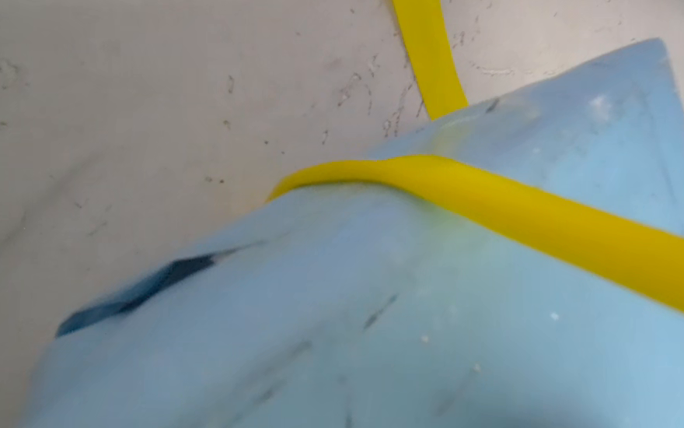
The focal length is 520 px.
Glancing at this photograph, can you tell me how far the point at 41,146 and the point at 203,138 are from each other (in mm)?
35

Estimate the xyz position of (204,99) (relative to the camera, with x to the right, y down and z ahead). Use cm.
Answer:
(-3.5, -2.7, 14.0)

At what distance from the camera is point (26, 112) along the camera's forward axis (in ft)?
0.393

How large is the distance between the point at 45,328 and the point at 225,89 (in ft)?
0.220

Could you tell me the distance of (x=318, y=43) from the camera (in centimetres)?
15.8

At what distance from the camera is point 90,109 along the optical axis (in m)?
0.126

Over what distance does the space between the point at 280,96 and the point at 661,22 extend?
0.777 ft

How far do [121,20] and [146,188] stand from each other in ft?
0.123

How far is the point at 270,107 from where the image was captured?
0.149 metres

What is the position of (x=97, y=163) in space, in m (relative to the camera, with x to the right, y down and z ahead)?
(-0.055, -0.010, 0.126)

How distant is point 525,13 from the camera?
21.1 cm

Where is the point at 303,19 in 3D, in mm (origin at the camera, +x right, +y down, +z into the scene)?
(-10, -53, 157)

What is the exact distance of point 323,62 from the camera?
0.522ft

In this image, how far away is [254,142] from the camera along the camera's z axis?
14.6cm

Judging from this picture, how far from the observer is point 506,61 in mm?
203

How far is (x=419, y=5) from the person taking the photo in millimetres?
180
